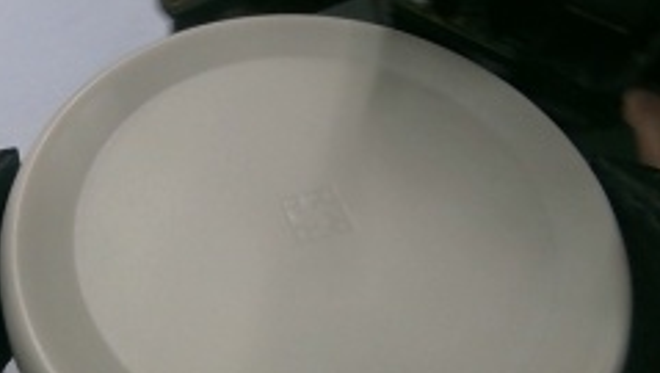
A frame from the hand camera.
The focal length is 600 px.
Taking depth into account, what's the distance between the point at (509, 67) and the point at (603, 100) in centimeters? Round it. Format: JSON
=> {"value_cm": 2}
Distance between the point at (142, 216) and the point at (255, 294) please
(Unit: centimeters) Round it. Format: JSON
=> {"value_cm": 2}
Locate the round white lid with one point. Format: JSON
=> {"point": [318, 291]}
